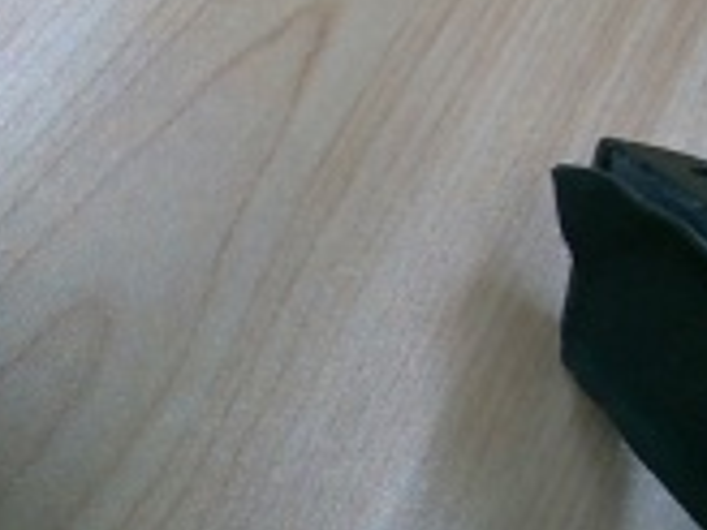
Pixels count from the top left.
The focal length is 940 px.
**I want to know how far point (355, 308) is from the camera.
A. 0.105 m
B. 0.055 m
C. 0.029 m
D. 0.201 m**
A

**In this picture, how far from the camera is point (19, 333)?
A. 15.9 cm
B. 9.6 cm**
B

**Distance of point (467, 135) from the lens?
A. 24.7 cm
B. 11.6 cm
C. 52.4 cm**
B

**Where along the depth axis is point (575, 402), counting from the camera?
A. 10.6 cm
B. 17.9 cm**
A

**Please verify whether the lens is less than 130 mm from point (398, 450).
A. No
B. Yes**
B

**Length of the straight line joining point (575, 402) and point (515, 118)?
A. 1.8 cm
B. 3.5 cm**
B

